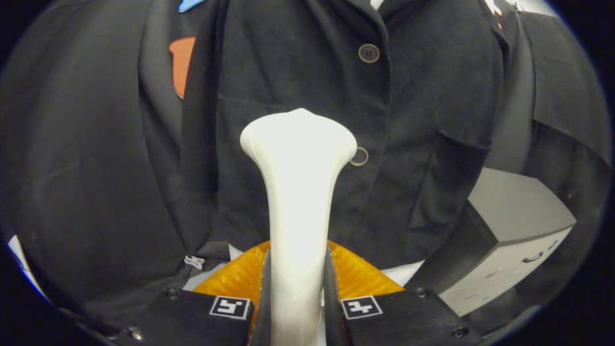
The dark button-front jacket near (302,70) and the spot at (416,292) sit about 21.7 cm from each other.
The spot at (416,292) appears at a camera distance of 6.6 cm.
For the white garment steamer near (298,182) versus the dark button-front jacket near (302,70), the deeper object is the dark button-front jacket.
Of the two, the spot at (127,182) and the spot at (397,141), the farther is the spot at (127,182).
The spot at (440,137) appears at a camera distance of 20.2 cm.
